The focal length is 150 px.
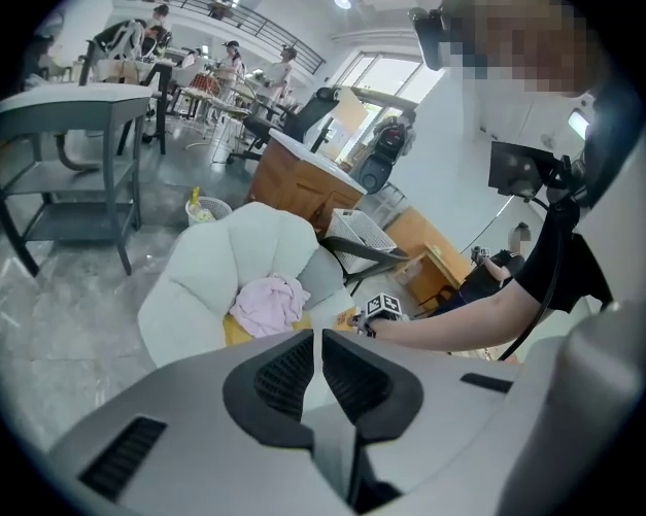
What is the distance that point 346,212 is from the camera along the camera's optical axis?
995 mm

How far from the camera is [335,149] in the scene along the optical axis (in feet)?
11.30

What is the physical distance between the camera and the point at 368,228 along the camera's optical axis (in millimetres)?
1041

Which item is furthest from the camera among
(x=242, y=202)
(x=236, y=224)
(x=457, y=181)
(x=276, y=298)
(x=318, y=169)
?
(x=457, y=181)

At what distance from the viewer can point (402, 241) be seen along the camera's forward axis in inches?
110.09

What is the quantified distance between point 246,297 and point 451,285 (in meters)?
2.48

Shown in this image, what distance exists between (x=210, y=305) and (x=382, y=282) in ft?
6.90

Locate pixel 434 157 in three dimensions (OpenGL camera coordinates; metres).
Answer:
(2.145, 1.926, -2.285)

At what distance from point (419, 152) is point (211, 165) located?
3469 mm

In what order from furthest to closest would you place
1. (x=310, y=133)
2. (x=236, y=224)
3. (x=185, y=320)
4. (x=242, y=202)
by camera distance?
(x=310, y=133)
(x=242, y=202)
(x=236, y=224)
(x=185, y=320)

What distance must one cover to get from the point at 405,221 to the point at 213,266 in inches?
121.11

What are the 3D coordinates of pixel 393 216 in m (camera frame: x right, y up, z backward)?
(1.376, 0.805, -2.844)

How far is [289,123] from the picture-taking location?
1059 millimetres

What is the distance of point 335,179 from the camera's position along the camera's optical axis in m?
0.82

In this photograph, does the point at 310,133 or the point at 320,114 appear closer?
the point at 320,114

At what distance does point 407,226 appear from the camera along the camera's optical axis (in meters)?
2.71

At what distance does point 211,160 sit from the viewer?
116.7 centimetres

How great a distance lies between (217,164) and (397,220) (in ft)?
9.72

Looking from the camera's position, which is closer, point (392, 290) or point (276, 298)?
point (276, 298)

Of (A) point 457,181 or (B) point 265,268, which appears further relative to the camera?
(A) point 457,181

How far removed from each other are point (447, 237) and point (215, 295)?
3.26 m

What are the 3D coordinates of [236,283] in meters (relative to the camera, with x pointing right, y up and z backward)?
(-0.339, -0.103, -0.559)

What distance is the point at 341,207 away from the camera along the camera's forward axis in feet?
3.41
